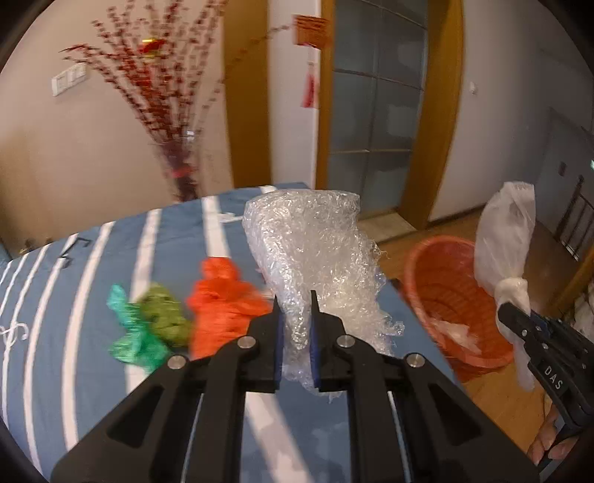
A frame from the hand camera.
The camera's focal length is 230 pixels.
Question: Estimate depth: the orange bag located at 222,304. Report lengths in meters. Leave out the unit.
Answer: 0.236

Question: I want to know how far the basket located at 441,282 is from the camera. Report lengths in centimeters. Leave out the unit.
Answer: 44.1

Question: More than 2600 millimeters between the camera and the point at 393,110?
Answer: No.

